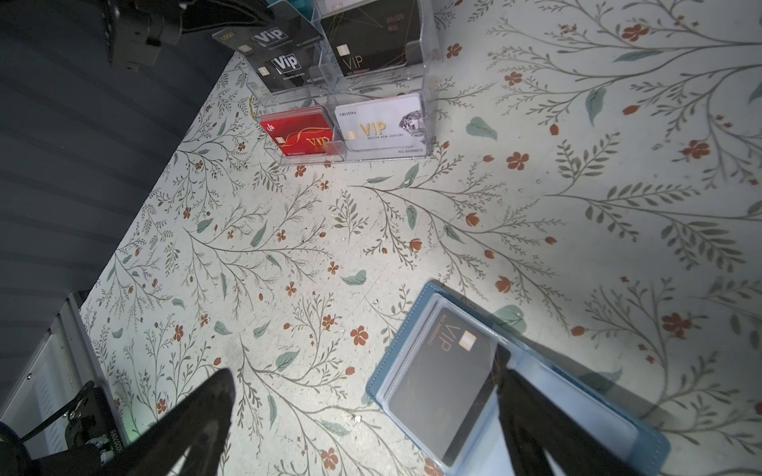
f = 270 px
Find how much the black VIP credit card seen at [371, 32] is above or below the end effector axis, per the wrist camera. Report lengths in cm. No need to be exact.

13 centimeters up in the wrist view.

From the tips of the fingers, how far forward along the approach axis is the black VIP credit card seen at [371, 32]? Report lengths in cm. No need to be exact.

That'd be 22 centimeters.

